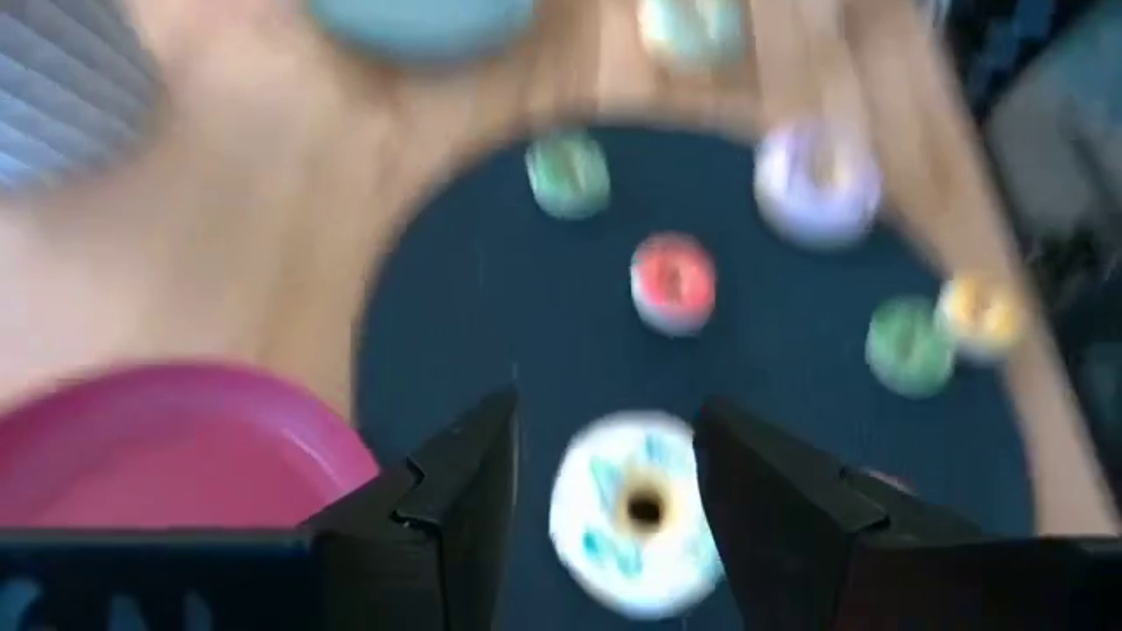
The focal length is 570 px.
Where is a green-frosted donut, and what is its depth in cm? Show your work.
Location: (908, 347)
Endpoints: (866, 347), (952, 347)
Span in the image = 952 - 866 = 86 px
True span ≈ 5.3 cm
Distance from the camera = focal length · true span / span in the image = 570 · 5.3 / 86 = 35.1 cm
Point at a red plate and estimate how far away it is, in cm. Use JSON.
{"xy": [162, 446], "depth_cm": 24.6}
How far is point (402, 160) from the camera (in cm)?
34.7
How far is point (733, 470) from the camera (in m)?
0.087
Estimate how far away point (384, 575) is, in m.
0.042
